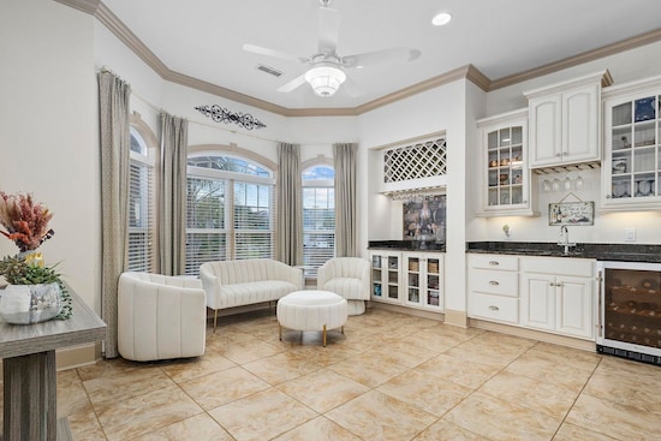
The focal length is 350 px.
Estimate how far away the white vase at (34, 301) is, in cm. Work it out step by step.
Edges: (0, 305), (62, 303)
Real span ≈ 25.7 cm
Apparent span = √((62 − 0)² + (305 − 303)²) = 62 px
Distance = focal length × real span ÷ apparent span = 350 × 25.7 ÷ 62 = 145.1 cm
